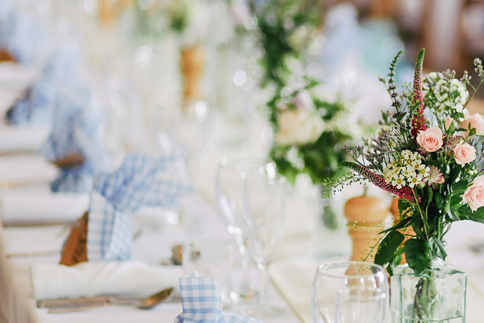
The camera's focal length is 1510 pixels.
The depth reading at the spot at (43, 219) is 6.9 ft.
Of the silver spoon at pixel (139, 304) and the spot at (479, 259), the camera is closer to the silver spoon at pixel (139, 304).
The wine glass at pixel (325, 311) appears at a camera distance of 4.9 ft.
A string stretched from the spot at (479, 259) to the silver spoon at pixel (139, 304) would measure 1.6 ft.
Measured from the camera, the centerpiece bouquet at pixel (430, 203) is 5.4 ft away.
